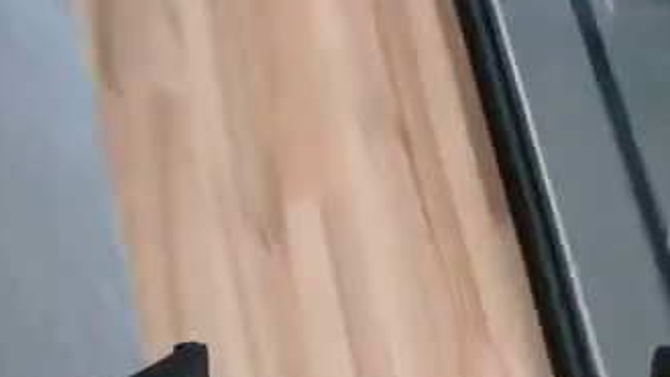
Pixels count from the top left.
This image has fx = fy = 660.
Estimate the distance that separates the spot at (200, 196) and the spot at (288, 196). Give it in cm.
5.1 centimetres
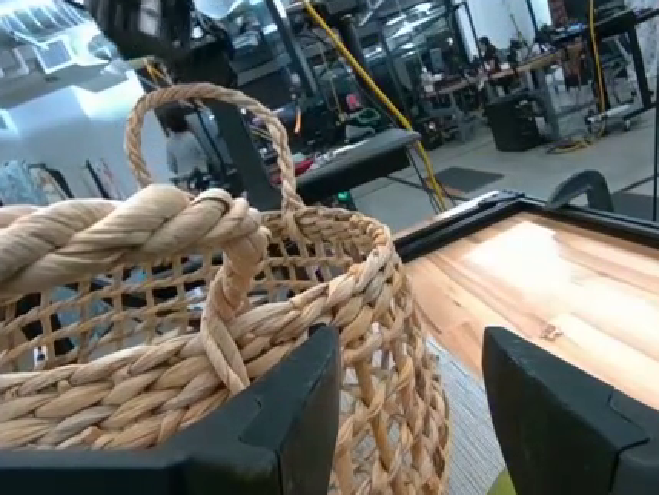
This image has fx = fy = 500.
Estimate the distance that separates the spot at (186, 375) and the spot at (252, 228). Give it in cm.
5.2 centimetres
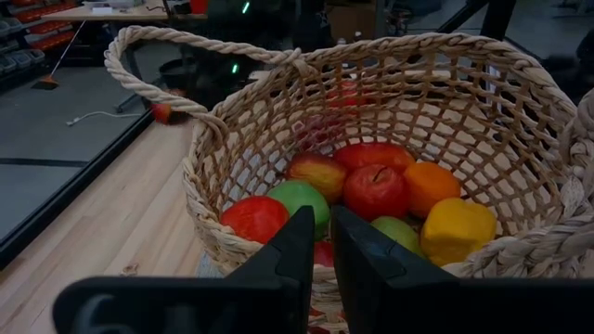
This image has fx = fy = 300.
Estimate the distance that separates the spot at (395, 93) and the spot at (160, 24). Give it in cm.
258.3 centimetres
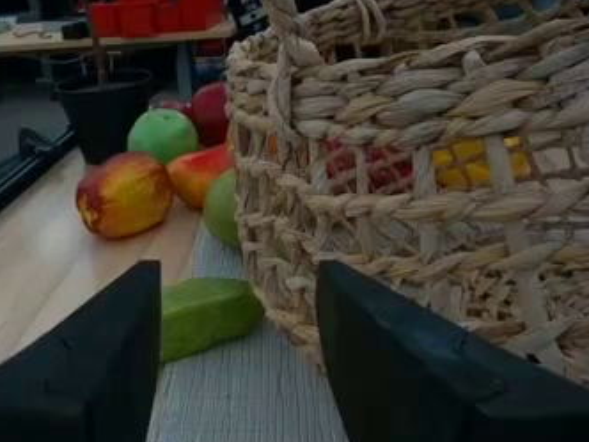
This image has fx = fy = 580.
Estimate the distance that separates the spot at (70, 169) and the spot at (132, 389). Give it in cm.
66.5 centimetres
